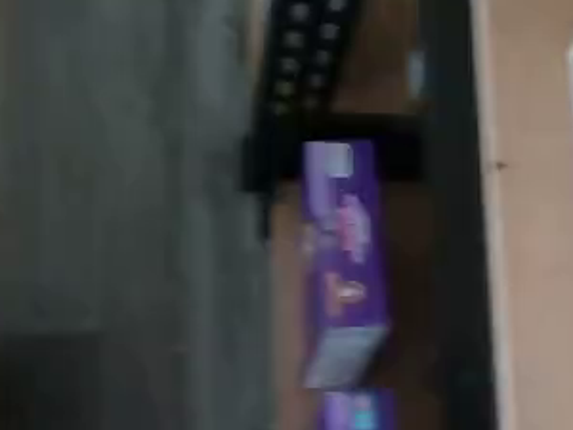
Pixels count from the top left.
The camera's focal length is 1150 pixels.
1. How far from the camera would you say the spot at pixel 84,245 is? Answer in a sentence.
Relative to the camera, the spot at pixel 84,245 sits at a depth of 109.5 centimetres.
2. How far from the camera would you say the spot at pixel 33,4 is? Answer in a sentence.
Relative to the camera, the spot at pixel 33,4 sits at a depth of 118.7 centimetres.
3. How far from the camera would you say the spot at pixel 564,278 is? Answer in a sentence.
Relative to the camera, the spot at pixel 564,278 sits at a depth of 32.1 centimetres.
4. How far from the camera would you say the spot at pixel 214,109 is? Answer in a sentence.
Relative to the camera, the spot at pixel 214,109 sits at a depth of 116.1 centimetres.
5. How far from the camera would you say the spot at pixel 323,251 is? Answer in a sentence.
Relative to the camera, the spot at pixel 323,251 sits at a depth of 80.6 centimetres.
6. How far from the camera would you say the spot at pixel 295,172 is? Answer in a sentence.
Relative to the camera, the spot at pixel 295,172 sits at a depth of 105.0 centimetres.
